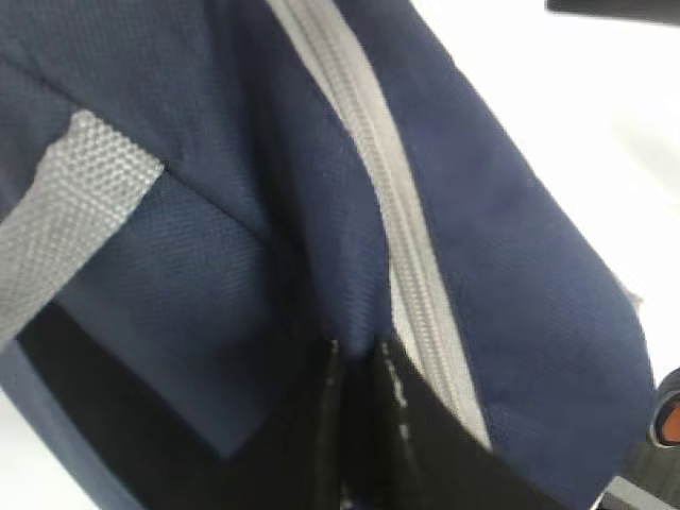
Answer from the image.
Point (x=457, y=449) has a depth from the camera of three inches.
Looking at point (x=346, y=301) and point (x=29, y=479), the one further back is point (x=29, y=479).
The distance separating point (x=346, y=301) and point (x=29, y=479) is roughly eleven inches.
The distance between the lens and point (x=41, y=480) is twelve inches.
